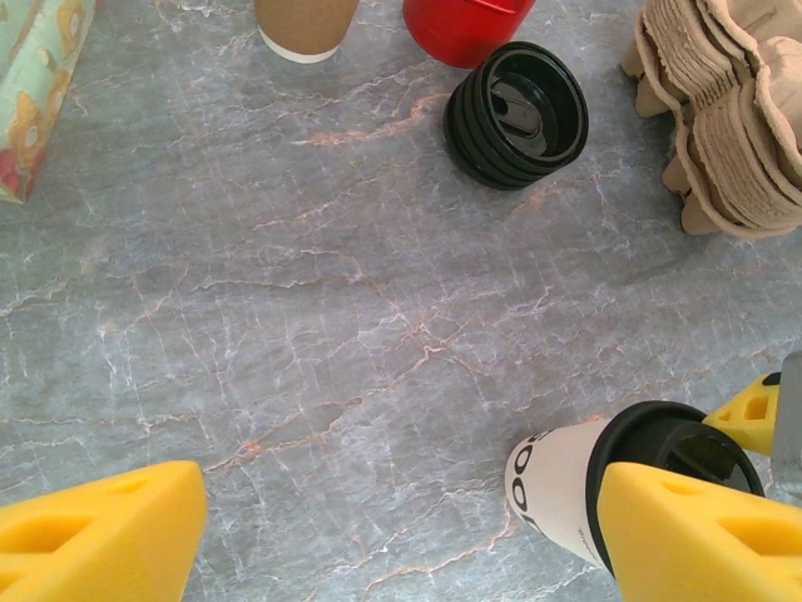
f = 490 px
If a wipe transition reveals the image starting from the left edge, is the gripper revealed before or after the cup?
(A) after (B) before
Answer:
A
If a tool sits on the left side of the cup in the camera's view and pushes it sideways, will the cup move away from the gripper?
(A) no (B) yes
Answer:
A
